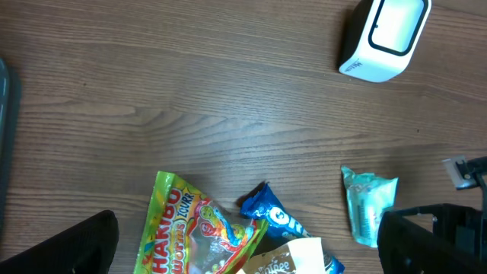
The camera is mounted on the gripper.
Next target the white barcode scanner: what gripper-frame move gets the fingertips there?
202 mm right, then 65 mm up, then 315 mm forward

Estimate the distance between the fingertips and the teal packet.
338 mm

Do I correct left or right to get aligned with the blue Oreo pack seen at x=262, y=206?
right

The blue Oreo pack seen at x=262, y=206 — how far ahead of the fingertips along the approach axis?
200 mm

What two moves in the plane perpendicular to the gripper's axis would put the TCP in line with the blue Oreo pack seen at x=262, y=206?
26 mm right, then 168 mm down

